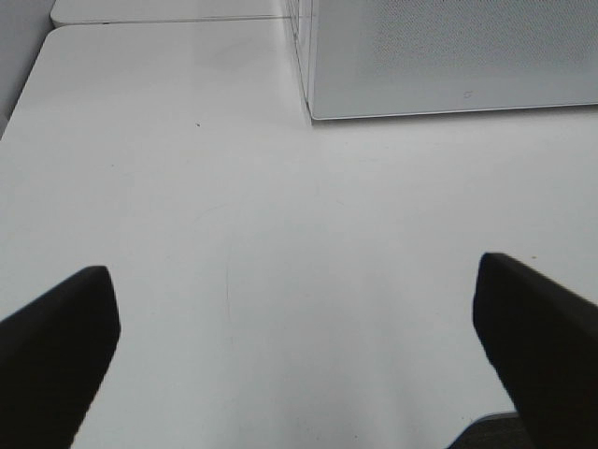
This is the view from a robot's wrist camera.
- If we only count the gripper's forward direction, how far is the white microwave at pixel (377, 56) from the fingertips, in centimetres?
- Roughly 40.5 centimetres
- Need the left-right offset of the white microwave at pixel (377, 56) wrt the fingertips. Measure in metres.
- Right: 0.089 metres
